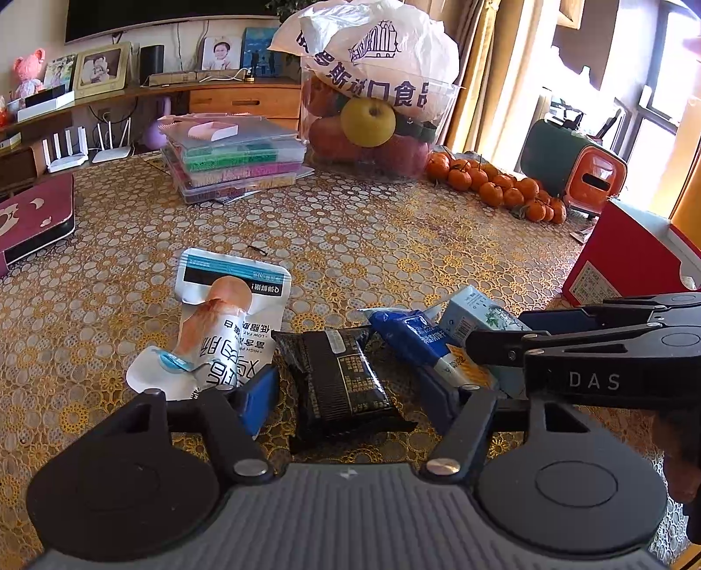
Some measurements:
<question>Which is farther away in this picture, the spot at pixel (565, 285) or the white sausage pouch at (224, 320)?</question>
<answer>The spot at pixel (565, 285).</answer>
<question>What is the direct line distance between the spot at pixel (600, 327) and the blue biscuit packet at (416, 340)?</question>
<answer>11.7 centimetres.</answer>
<question>Which of the black packet at (346, 384) and the spot at pixel (256, 102) is the camera farther from?</question>
<answer>The spot at pixel (256, 102).</answer>
<question>am i right that the blue biscuit packet at (416, 340) is further from camera than the spot at pixel (281, 493)
True or false?</question>
<answer>True.</answer>
<question>How do the spot at pixel (419, 285) and the spot at pixel (365, 390) compare, which is closer to the camera?</question>
<answer>The spot at pixel (365, 390).</answer>
<question>How far does the spot at pixel (610, 258) lie from the point of view of this shot?</question>
<answer>22.1 centimetres.</answer>
<question>Guess how far the spot at pixel (600, 327) is from the lens.</question>
<answer>15.3 centimetres.</answer>
